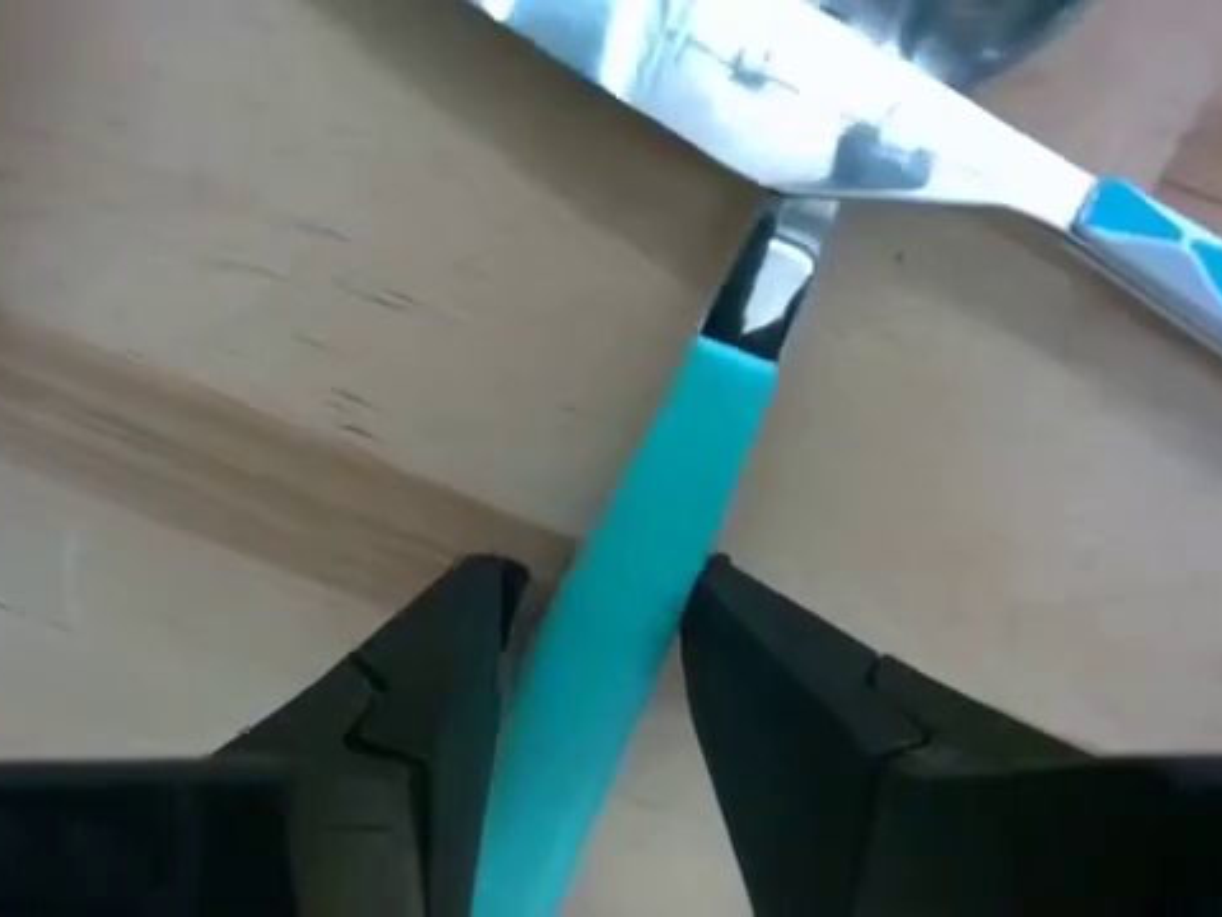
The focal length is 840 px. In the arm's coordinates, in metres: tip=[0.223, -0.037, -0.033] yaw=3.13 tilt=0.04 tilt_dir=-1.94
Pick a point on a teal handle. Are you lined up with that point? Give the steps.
Teal handle: pixel (630, 599)
Spot straight below the gripper: (609, 599)
Offset right in the picture ≈ 0.001 m
Offset up in the picture ≈ 0.009 m
Picture right, in the arm's axes = (cos(yaw), sin(yaw)) = (cos(3.13), sin(3.13)) = (-1.000, 0.012)
Picture up, in the arm's axes = (-sin(yaw), cos(yaw)) = (-0.012, -1.000)
Move = offset right × picture right + offset up × picture up = 0.001 × (-1.000, 0.012) + 0.009 × (-0.012, -1.000) = (-0.001, -0.009) m
Goal = tip + move = (0.223, -0.037) + (-0.001, -0.009) = (0.222, -0.046) m
Length of the move = √((-0.001)² + (-0.009)²) = 0.009 m
Lined up (within 0.02 m)? 0.009 < 0.02, so yes
